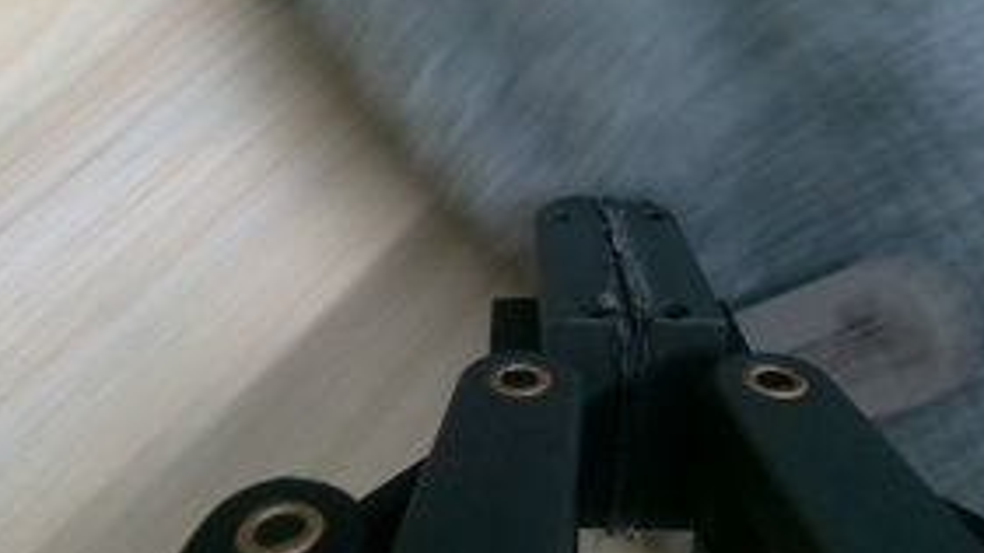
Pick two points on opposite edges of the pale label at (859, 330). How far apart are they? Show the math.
True size ≈ 1.9 cm
Edge pixels: (835, 270), (893, 413)
Size in the image = sqrt((893 - 835)^2 + (413 - 270)^2) = 154 px
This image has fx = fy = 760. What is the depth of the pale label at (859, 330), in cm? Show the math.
Distance from the camera = focal length * true size / size in the image = 760 * 1.9 / 154 = 9.4 cm
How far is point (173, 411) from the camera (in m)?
0.11
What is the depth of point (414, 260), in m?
0.13
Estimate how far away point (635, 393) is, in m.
0.08
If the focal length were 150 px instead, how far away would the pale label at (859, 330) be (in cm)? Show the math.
Distance from the camera = focal length * true size / size in the image = 150 * 1.9 / 154 = 1.9 cm
